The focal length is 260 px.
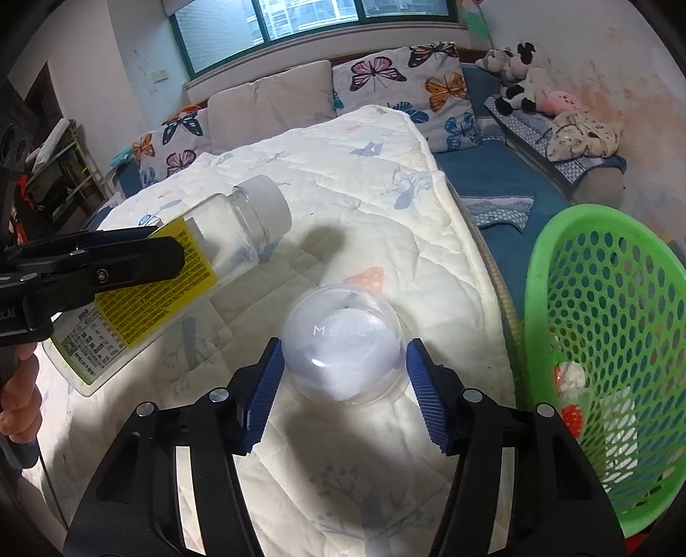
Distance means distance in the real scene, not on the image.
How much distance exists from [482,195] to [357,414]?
0.77m

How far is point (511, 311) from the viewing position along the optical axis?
5.31 inches

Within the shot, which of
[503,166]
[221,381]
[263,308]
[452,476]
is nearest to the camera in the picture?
[452,476]

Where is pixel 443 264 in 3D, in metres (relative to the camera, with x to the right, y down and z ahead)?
(0.062, -0.008, 0.160)

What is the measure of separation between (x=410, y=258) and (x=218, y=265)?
0.12 metres

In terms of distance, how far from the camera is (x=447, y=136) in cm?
88.4

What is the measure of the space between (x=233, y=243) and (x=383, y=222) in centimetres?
11.5

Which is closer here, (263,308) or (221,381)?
(221,381)

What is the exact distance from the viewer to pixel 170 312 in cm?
10.2

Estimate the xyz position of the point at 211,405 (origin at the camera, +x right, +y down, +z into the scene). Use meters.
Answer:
(-0.041, 0.039, 0.066)

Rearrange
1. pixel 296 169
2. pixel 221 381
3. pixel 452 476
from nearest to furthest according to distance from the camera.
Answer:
1. pixel 452 476
2. pixel 221 381
3. pixel 296 169

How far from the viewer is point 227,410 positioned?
0.07m

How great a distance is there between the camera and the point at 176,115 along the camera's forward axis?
3.499 ft

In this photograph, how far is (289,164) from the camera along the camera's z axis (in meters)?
0.32

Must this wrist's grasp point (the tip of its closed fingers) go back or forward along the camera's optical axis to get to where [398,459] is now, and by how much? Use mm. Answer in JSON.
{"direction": "back", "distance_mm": 36}

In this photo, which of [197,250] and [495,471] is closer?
[495,471]

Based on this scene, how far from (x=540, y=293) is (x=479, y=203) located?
642 millimetres

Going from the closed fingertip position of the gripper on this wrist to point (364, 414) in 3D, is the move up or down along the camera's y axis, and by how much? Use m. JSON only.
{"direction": "down", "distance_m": 0.028}

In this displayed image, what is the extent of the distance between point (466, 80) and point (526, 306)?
1187mm

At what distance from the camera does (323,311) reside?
0.11 m

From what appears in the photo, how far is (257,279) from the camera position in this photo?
185mm

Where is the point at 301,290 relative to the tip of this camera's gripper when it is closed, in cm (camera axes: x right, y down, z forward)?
(-2.9, -2.7, 4.0)

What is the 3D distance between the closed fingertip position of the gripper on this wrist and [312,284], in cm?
5.6

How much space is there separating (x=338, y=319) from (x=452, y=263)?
92 mm

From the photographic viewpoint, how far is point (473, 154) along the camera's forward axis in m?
0.87

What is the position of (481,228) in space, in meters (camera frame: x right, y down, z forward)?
(0.335, -0.118, 0.583)

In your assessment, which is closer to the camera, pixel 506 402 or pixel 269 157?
pixel 506 402
